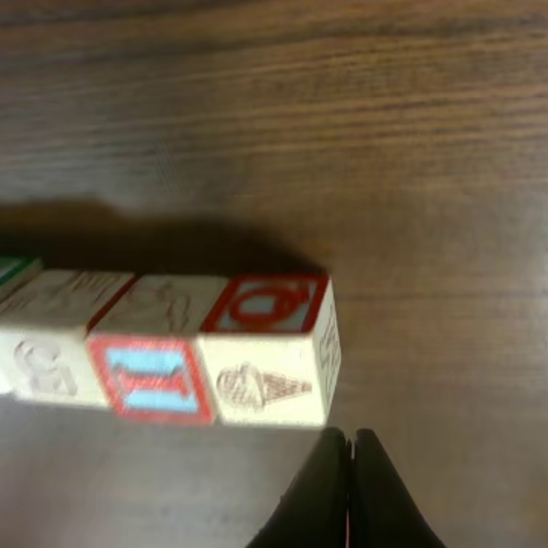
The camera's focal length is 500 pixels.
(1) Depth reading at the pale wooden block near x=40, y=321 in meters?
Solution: about 0.129 metres
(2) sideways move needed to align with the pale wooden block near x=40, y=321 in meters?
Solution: 0.081 metres left
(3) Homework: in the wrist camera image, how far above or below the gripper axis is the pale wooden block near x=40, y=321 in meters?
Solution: 0.006 metres up
